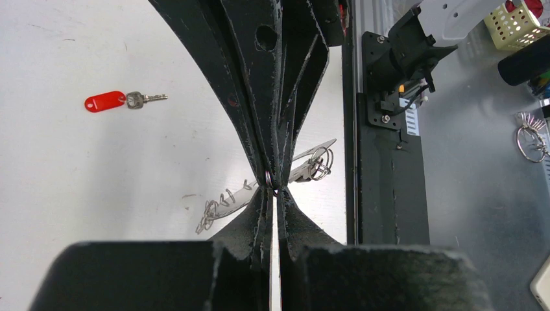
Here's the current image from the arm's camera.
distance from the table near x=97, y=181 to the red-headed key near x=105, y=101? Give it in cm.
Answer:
about 10.7 cm
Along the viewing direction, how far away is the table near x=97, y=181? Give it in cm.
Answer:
about 34.1 cm
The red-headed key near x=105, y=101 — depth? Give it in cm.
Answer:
about 36.7 cm
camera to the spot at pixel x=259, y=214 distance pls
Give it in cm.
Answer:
about 10.1 cm
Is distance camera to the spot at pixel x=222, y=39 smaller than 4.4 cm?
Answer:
no
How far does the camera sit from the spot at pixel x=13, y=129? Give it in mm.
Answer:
about 330 mm
